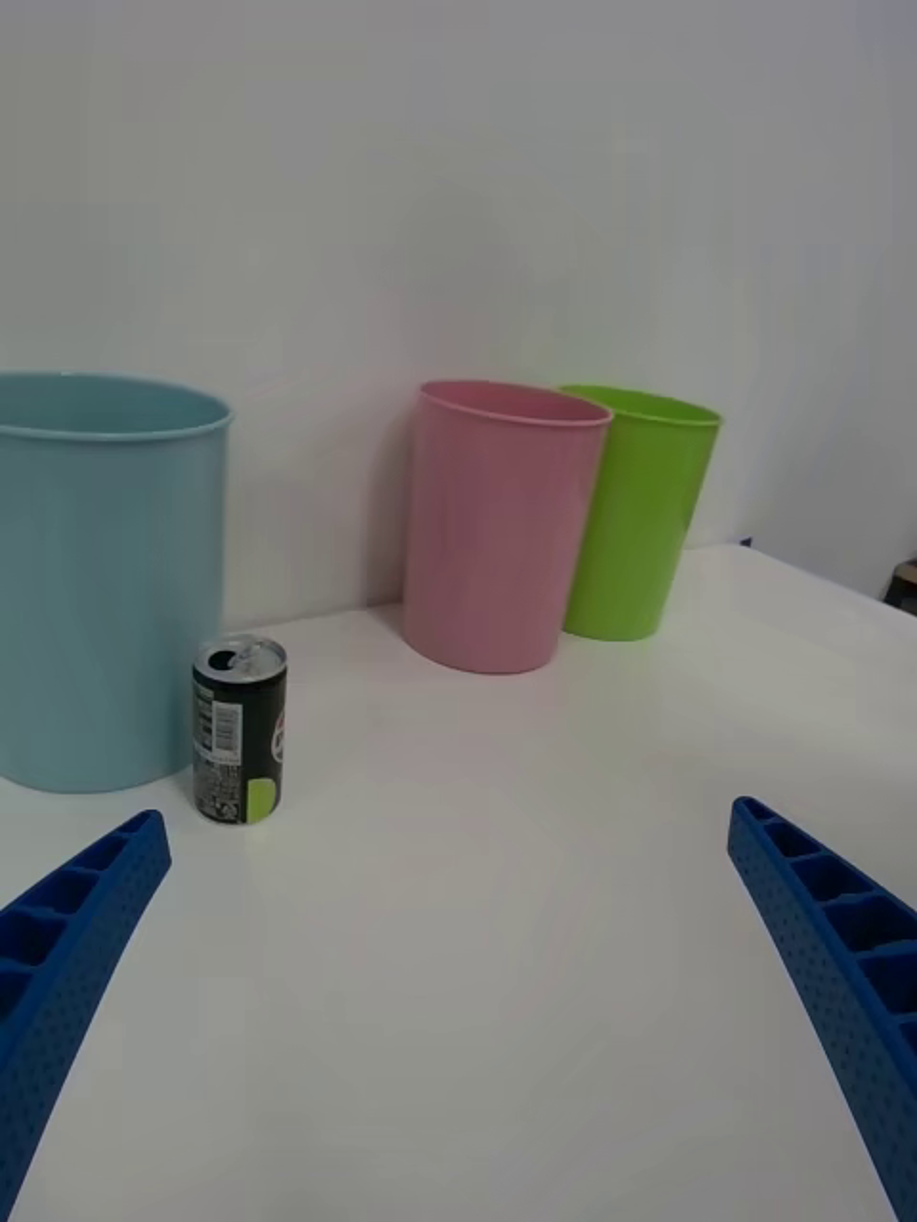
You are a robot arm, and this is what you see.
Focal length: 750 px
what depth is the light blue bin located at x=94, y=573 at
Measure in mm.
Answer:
394 mm from the camera.
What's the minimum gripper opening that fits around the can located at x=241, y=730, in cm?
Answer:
About 5 cm across.
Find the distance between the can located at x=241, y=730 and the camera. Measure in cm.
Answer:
About 42 cm from the camera.
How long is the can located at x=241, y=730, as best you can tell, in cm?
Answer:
I'd put the can located at x=241, y=730 at 11 cm.
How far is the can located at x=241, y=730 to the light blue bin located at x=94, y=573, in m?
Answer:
0.11 m
